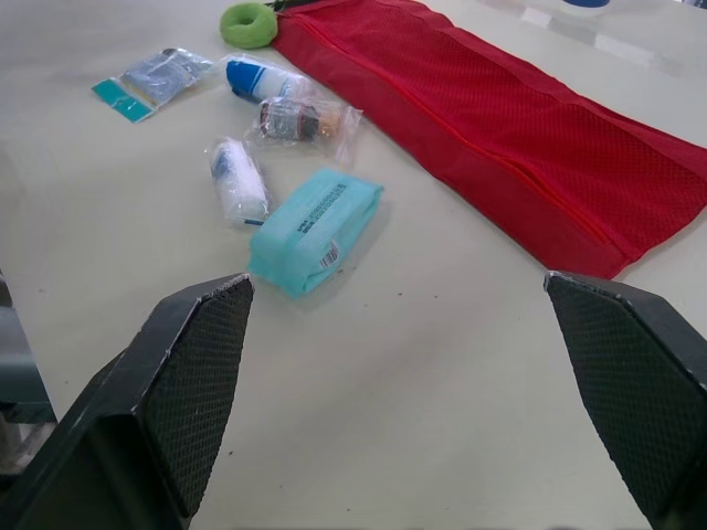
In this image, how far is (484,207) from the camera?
297 mm

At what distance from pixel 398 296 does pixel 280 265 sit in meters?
0.071

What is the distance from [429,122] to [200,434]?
318 mm

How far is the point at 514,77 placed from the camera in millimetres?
393

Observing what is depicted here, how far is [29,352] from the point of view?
8.92 inches

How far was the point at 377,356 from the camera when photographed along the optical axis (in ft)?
0.739

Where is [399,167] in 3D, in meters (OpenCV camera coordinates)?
(0.034, -0.074, 0.334)

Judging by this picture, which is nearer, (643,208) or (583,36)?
(643,208)

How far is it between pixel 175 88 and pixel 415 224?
11.15 inches

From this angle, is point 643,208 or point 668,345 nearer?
point 668,345

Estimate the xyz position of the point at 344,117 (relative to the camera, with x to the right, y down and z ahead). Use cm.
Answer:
(-0.9, -12.2, 36.2)

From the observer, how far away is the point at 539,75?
39.6 cm

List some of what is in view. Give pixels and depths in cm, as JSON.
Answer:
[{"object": "tissue pack", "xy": [315, 229], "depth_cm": 25.2}]

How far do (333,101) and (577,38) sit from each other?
1.068 ft

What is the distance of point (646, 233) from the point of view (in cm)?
27.5

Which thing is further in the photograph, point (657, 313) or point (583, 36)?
point (583, 36)

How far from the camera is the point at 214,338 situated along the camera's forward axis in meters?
0.078

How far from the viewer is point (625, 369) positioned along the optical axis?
0.072 m
